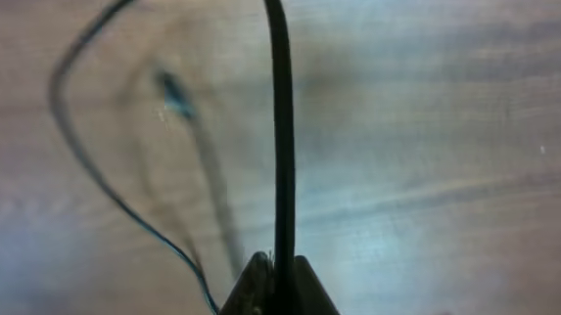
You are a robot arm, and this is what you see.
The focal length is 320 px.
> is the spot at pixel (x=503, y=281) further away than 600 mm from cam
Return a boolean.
false
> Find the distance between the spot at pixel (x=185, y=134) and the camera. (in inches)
10.3 in
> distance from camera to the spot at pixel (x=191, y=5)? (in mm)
228 mm
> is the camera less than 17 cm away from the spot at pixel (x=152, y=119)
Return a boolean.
false
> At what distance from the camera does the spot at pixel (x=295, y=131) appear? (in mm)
249 mm
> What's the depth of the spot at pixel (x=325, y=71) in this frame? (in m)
0.230 m
